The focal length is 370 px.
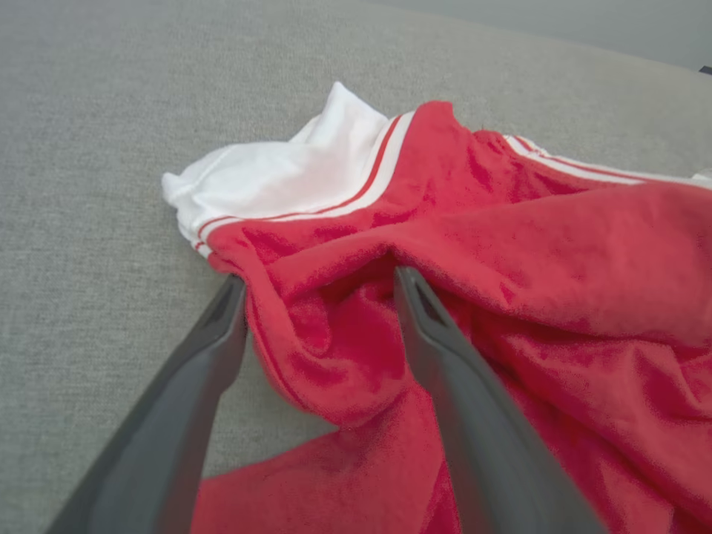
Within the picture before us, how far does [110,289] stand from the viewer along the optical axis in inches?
5.34

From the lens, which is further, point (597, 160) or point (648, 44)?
point (648, 44)

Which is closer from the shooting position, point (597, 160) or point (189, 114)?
point (189, 114)

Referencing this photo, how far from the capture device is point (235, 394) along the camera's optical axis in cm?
13.4

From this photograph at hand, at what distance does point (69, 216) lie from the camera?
0.143 m

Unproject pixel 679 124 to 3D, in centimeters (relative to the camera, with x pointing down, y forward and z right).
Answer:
(-12.2, 32.7, 27.5)

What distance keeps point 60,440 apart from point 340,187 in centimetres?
14.9

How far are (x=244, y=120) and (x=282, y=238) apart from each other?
0.104m

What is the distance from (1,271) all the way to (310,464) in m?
0.144

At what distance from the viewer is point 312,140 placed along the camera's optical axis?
168mm

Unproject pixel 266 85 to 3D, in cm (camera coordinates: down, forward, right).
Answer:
(-11.2, 21.3, -5.5)

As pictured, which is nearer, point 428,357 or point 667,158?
point 428,357

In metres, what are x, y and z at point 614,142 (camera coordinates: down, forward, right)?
(-0.090, 0.276, 0.185)

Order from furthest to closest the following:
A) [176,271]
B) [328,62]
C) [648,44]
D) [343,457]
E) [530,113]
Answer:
[648,44]
[530,113]
[328,62]
[176,271]
[343,457]

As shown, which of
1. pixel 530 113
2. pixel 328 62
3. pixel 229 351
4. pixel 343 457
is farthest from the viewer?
pixel 530 113

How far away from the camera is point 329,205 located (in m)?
0.165

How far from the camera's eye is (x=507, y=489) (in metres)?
0.058

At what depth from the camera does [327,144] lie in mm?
169

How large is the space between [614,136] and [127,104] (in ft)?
1.075

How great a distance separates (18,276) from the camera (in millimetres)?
127

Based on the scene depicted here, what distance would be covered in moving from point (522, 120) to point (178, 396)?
0.898 feet

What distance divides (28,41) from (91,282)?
18.3 centimetres

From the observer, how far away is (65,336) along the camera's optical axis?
0.407ft
